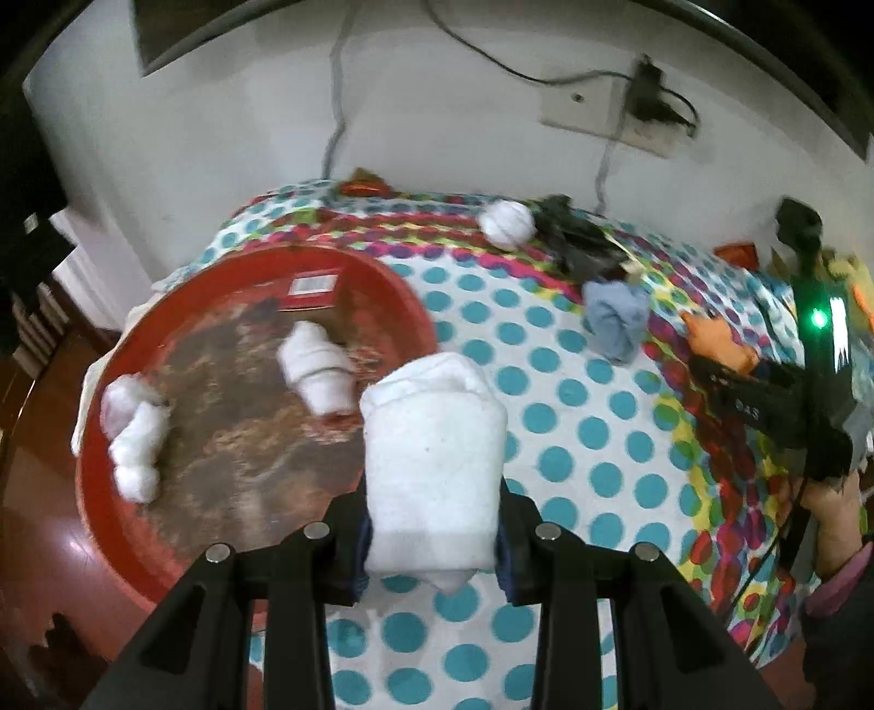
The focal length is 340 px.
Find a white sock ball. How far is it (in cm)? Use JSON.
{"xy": [506, 224], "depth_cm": 29.3}
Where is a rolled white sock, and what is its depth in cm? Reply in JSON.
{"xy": [320, 366], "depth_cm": 19.5}
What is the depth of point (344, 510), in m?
0.083
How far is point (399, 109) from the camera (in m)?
0.315
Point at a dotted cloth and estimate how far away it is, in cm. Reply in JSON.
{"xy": [574, 437], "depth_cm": 20.4}
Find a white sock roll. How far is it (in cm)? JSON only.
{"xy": [435, 465], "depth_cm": 8.5}
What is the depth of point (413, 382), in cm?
10.2
